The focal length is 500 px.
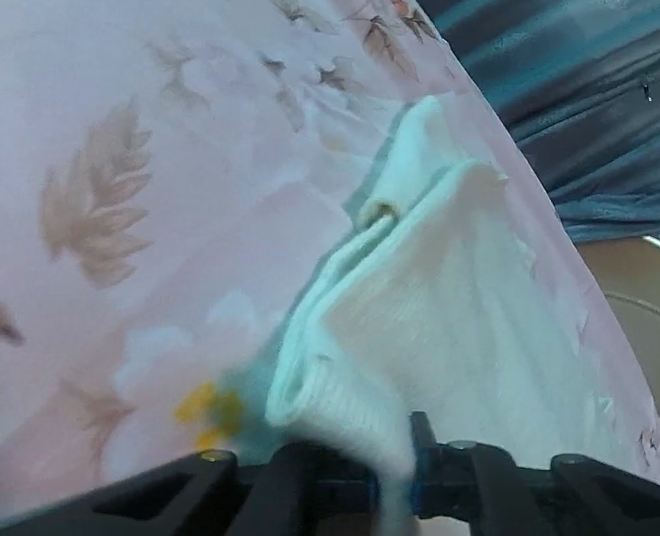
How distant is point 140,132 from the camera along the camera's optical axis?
125 mm

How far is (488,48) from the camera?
4.639ft

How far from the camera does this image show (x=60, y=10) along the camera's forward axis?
0.115 m

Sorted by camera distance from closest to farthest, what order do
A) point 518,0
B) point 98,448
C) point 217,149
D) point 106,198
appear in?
point 98,448 < point 106,198 < point 217,149 < point 518,0

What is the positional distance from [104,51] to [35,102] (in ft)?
0.106

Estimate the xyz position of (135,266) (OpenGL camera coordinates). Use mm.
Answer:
(-45, 1, -109)

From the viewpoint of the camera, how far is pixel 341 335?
0.139 m

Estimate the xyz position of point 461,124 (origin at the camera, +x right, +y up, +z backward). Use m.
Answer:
(0.096, 0.108, -0.355)

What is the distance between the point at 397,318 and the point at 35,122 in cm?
12.0

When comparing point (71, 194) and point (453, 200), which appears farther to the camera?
point (453, 200)

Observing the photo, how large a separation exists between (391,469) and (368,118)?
18.0cm

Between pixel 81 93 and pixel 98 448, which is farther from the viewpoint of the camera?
pixel 81 93

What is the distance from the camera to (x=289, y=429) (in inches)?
4.19

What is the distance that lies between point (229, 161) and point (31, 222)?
0.069m

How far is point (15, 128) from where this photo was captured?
95mm

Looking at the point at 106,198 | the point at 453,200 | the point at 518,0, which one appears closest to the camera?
the point at 106,198

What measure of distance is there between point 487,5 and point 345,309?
1.520 metres

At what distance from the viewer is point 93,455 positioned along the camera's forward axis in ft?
0.269

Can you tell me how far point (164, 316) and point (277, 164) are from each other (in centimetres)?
7.7

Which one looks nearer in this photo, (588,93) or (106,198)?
(106,198)

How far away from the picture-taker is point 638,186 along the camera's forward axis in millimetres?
1428

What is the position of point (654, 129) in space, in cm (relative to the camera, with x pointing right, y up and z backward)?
(101.9, 46.9, -132.3)

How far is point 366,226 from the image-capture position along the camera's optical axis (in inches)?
7.50
